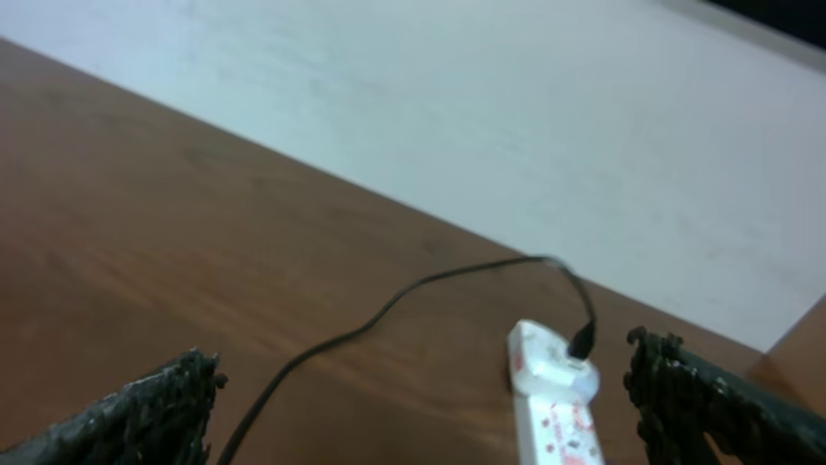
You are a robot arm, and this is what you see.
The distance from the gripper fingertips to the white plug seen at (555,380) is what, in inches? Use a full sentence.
Measured from the fingertips, the white plug seen at (555,380) is 11.2 inches away.

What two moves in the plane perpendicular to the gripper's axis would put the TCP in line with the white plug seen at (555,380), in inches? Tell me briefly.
The gripper should go 4.6 inches right and 7.1 inches down.

